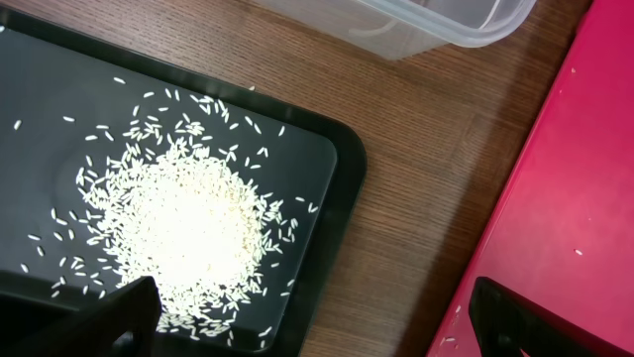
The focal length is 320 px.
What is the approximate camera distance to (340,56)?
0.675 feet

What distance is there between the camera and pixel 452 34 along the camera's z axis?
0.113m

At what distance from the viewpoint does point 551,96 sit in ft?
0.727

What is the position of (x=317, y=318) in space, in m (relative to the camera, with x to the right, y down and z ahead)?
(0.000, 0.103, 0.237)

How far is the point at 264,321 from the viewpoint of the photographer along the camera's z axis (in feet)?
0.757

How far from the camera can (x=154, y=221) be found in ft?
0.687

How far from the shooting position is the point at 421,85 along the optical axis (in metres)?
0.214

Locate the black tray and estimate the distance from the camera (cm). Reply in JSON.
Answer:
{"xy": [327, 149], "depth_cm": 21.2}

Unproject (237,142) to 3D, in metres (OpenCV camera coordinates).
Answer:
(-0.051, -0.024, 0.205)

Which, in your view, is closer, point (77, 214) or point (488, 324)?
point (488, 324)

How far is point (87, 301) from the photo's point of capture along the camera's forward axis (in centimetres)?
21.6

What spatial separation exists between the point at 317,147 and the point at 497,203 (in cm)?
13.9

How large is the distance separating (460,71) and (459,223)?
106mm

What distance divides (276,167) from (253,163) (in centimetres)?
1.5

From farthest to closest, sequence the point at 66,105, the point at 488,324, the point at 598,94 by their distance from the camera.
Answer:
the point at 598,94 > the point at 66,105 > the point at 488,324

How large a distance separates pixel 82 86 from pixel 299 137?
0.439ft

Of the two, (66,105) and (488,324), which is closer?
(488,324)

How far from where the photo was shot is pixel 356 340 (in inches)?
9.57

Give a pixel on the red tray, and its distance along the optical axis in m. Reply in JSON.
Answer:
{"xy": [575, 178], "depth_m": 0.234}
